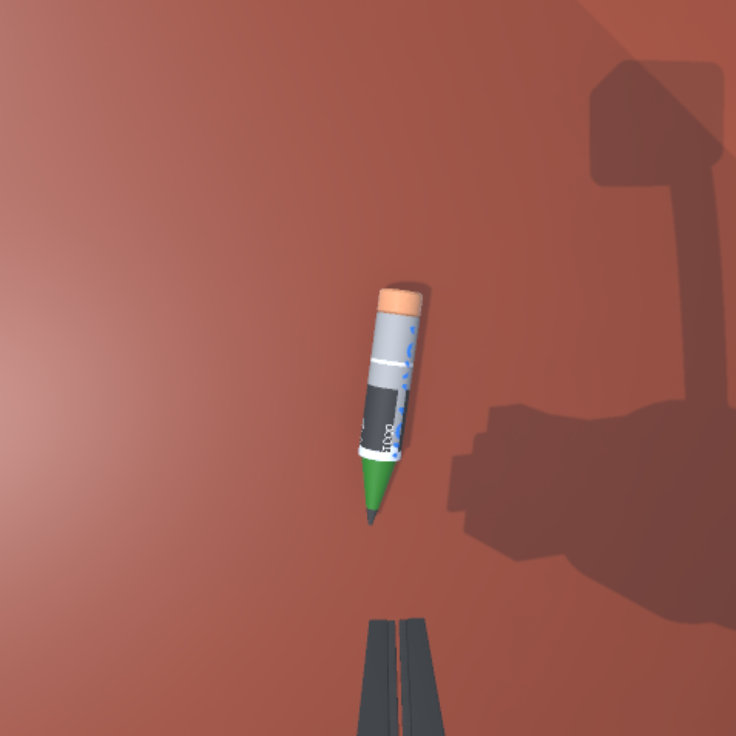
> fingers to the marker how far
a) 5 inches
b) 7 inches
a
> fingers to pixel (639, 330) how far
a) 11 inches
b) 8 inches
b
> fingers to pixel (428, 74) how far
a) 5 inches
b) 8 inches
b
